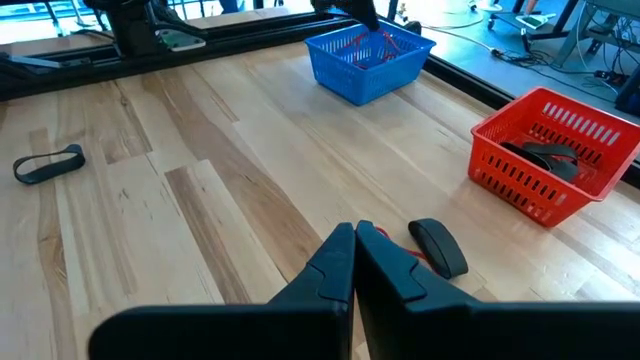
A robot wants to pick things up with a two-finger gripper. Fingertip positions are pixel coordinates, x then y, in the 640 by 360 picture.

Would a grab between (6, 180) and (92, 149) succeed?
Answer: Yes

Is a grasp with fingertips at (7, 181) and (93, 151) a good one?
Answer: Yes

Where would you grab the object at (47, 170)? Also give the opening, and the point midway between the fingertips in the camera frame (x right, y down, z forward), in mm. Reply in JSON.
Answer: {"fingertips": [[6, 182], [94, 151]], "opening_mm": 72, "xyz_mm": [-262, -13, 309]}

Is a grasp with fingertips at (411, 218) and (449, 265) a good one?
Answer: No

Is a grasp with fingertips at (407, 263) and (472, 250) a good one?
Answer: Yes

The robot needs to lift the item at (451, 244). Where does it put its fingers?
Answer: [[389, 240], [473, 247]]

